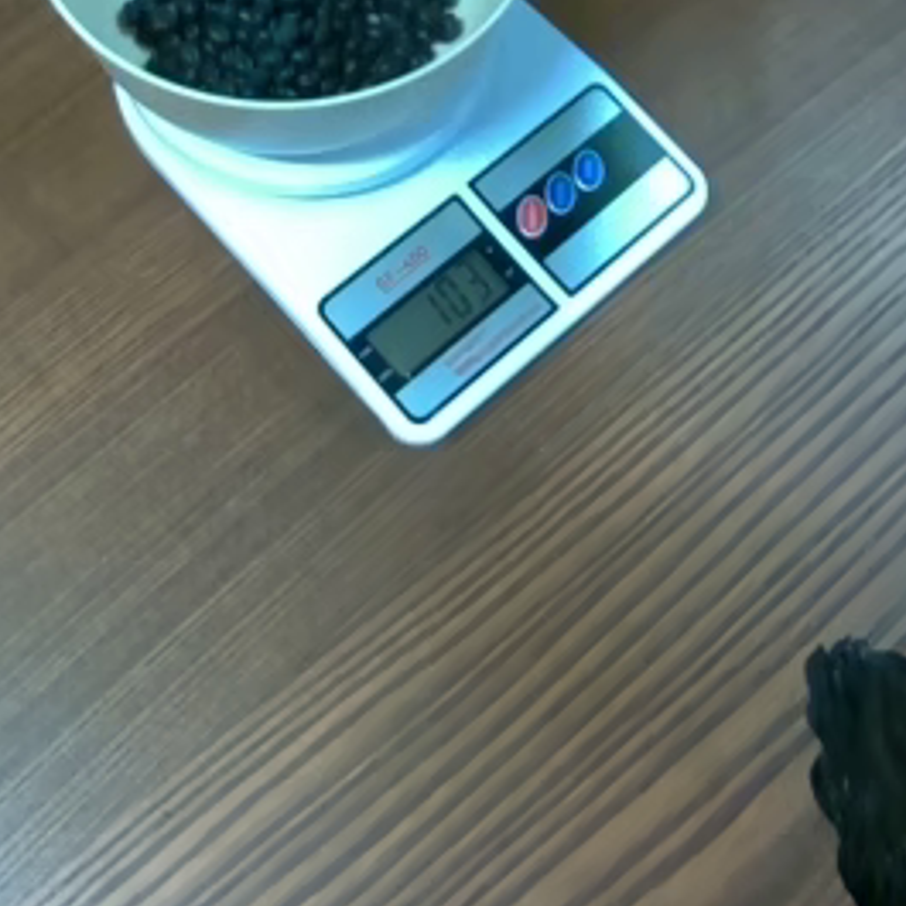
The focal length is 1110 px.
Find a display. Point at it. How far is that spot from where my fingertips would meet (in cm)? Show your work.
Where the fingertips would meet: pixel (314, 696), depth: about 9.5 cm
Display: pixel (463, 288), depth: about 39.1 cm
Forward = object depth - fingertip depth = 39.1 - 9.5 = 29.6 cm
Right of the fingertips: about 4.9 cm
Down from the fingertips: about -3.9 cm
Straight-line distance = sqrt(forward^2 + right^2 + down^2) = sqrt(29.6^2 + 4.9^2 + (-3.9)^2) = 30.3 cm
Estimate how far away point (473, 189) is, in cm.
40.1
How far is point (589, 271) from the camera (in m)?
0.40
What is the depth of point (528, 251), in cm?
39.6
